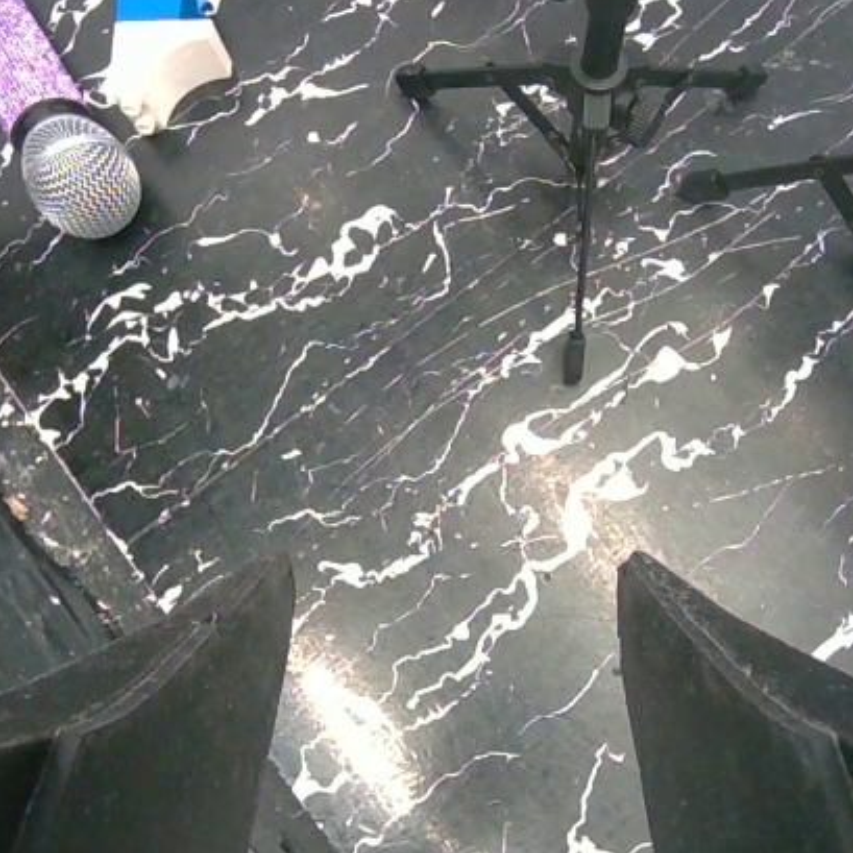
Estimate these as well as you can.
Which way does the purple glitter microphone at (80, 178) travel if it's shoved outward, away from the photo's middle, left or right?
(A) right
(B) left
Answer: (B)
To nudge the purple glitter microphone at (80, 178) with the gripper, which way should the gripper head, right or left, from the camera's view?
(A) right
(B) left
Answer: (B)
